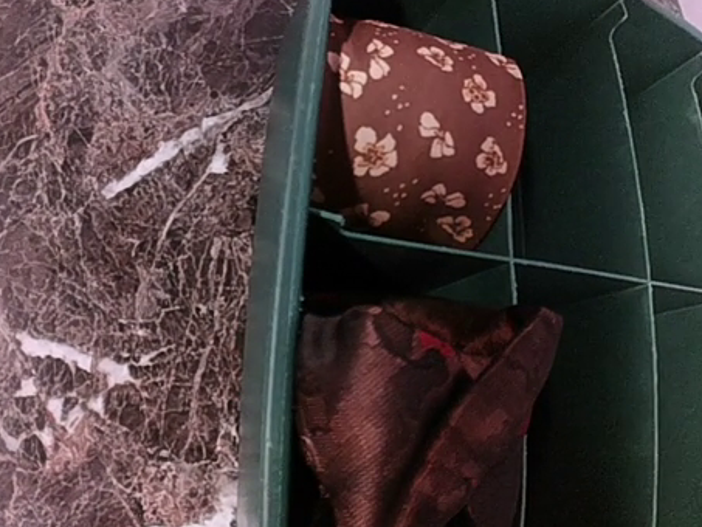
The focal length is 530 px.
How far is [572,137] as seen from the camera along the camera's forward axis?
19.6 cm

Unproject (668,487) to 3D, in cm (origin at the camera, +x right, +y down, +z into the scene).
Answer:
(13.5, 9.9, 18.7)

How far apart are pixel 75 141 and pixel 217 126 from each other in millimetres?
52

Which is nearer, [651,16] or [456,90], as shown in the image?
[456,90]

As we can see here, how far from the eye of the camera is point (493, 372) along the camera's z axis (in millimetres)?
81

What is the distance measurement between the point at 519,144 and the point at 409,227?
0.037m

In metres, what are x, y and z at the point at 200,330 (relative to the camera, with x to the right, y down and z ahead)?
(-0.049, 0.022, 0.166)

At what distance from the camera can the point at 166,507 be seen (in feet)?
0.488

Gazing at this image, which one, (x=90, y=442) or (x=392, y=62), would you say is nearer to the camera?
(x=392, y=62)

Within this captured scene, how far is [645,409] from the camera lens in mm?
147

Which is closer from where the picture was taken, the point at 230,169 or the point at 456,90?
the point at 456,90

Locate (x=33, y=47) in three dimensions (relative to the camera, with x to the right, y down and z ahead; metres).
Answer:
(-0.119, -0.078, 0.161)

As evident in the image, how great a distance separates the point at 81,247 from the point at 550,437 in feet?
0.590

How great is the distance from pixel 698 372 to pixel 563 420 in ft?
0.219

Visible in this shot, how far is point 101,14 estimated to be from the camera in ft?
0.571

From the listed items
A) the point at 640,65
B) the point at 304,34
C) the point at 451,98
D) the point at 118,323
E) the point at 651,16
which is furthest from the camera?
the point at 640,65

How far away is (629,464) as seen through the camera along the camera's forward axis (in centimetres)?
14.8

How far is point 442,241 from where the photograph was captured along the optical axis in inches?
5.81

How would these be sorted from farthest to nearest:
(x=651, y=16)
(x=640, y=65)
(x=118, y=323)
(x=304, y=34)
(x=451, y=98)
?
1. (x=640, y=65)
2. (x=651, y=16)
3. (x=118, y=323)
4. (x=451, y=98)
5. (x=304, y=34)

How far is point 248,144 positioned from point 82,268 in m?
0.073

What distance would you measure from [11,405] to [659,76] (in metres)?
0.295

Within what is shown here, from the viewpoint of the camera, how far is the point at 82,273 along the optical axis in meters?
0.155

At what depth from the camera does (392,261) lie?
0.443ft
